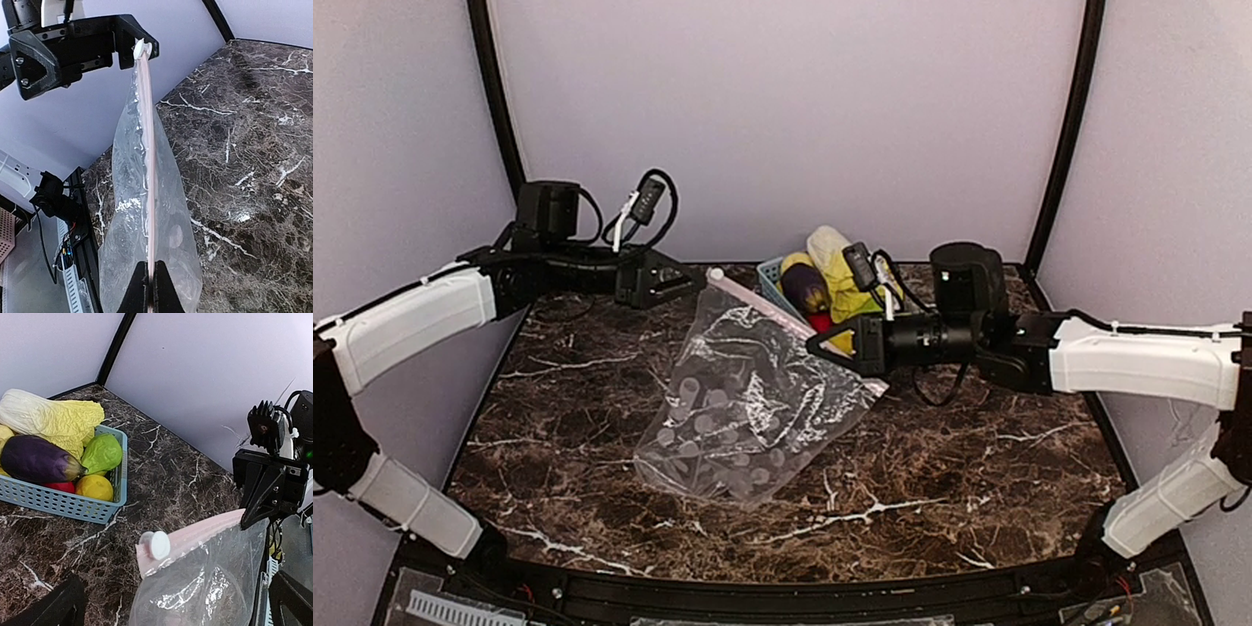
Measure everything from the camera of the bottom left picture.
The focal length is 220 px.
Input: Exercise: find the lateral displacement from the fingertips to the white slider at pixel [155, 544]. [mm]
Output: Left 11 millimetres
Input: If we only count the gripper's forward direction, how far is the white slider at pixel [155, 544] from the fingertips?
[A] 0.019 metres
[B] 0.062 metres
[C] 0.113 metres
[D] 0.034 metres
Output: [A]
